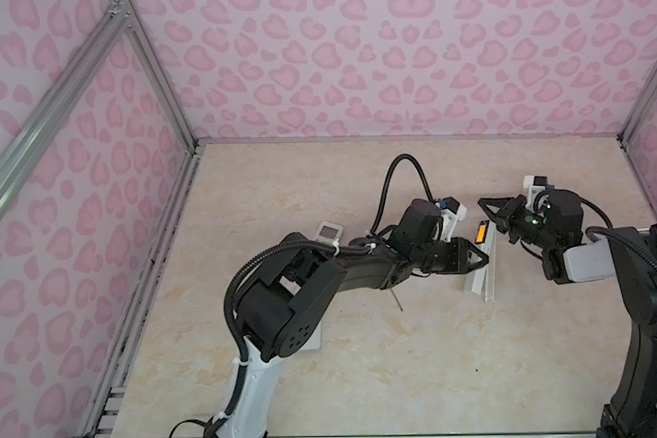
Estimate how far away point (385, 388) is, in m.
0.833
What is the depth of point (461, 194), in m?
1.119
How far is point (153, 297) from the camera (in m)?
0.967
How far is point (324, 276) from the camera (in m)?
0.550
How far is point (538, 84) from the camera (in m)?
1.140
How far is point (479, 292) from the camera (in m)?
0.891
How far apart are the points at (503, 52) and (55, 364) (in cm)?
108.1
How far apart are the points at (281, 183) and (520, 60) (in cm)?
65.3
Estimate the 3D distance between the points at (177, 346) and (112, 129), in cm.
45.7
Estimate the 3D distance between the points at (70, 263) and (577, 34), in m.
1.131
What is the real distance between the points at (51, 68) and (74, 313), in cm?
43.3
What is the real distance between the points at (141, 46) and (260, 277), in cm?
70.9
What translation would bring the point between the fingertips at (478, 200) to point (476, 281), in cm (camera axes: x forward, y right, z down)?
-10.0, -2.4, 15.3
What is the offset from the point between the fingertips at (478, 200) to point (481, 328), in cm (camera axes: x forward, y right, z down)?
-9.2, -1.3, 24.7
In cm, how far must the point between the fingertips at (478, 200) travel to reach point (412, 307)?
26.7
